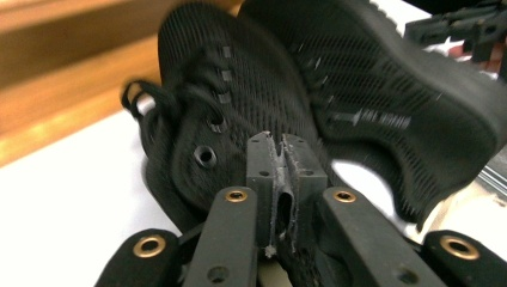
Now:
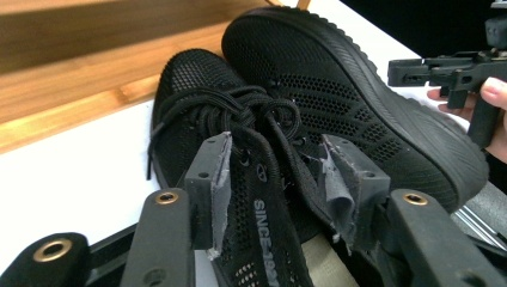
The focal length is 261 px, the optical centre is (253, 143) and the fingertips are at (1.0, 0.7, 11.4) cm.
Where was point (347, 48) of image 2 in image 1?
[363, 8]
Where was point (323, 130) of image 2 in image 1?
[350, 88]
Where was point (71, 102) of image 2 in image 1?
[96, 96]
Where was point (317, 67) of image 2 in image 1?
[337, 27]
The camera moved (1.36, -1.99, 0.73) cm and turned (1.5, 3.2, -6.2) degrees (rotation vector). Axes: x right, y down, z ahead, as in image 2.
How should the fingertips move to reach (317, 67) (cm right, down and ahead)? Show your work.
Match in image 1: (337, 27)
Lens distortion: small
Corrected for the turn = (337, 27) rotated by (-1.5, -3.2, 6.2) degrees = (332, 46)
Disparity in y = 46 - 67 = -21 px
Pixels from centre = 46 - 143 = -97 px
Depth = (focal length * move down - pixels from centre * move ahead) / disparity = (261 * (-1.99) - (-97) * 0.73) / (-21) = (-519.39 - (-70.81)) / (-21) = -448.58 / (-21) = 21.4 cm
Right of the camera = (x - centre x) * depth / focal length = (317 - 253) * 21.4 / 261 = 5.2 cm
Down from the camera = (y - centre y) * depth / focal length = (67 - 143) * 21.4 / 261 = -6.2 cm
Offset = (right, down, depth) - fingertips = (5.2, -6.2, 21.4) - (1.0, 0.7, 11.4) = (4.2, -6.9, 10.0) cm
Between the fingers? no
